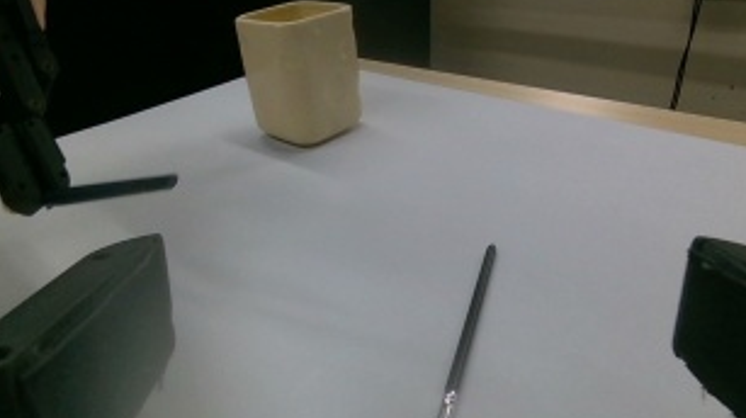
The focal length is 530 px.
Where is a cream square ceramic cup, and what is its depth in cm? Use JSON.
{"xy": [297, 40], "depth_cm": 42.3}
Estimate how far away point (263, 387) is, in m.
0.24
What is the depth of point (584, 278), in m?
0.29
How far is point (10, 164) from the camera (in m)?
0.23
